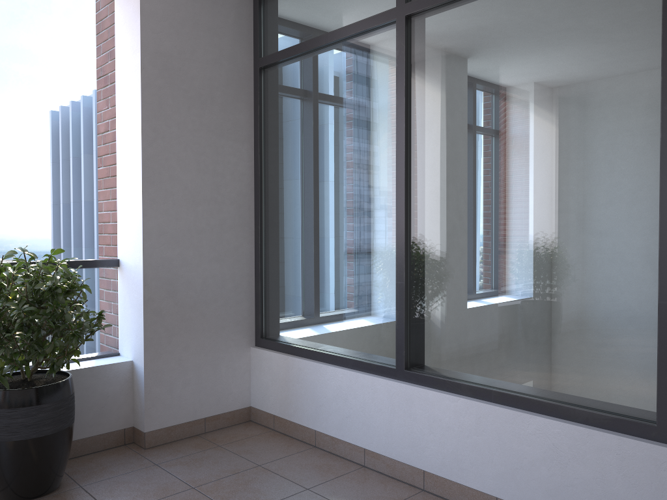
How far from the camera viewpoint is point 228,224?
3.73 meters

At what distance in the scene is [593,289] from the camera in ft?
7.45

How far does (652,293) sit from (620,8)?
3.53 ft

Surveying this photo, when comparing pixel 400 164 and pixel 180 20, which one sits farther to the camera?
pixel 180 20

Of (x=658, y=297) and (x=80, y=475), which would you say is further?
(x=80, y=475)

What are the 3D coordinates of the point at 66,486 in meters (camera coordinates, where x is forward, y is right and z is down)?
(2.88, -1.33, 1.18)

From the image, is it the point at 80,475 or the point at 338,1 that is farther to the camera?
the point at 338,1

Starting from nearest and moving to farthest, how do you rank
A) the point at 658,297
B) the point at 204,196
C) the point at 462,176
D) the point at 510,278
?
the point at 658,297
the point at 510,278
the point at 462,176
the point at 204,196

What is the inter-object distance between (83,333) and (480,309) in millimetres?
1858

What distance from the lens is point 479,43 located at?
2.62m

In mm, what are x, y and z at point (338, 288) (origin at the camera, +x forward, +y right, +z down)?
(3328, 28, 223)

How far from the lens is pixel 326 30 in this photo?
3359mm

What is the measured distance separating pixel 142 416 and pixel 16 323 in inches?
43.3

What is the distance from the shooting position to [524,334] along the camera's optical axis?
8.16ft

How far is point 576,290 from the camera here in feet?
7.61

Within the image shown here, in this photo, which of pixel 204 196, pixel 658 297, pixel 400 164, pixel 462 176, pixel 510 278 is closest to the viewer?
pixel 658 297

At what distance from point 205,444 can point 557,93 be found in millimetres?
2688

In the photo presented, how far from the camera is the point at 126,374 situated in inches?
135

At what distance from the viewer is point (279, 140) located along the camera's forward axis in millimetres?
3699

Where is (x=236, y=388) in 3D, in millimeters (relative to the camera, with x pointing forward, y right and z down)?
(3795, -640, 914)

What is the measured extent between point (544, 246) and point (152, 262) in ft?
7.12

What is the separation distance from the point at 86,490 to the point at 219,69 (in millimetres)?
2513

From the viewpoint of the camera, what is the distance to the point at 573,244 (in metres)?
2.33
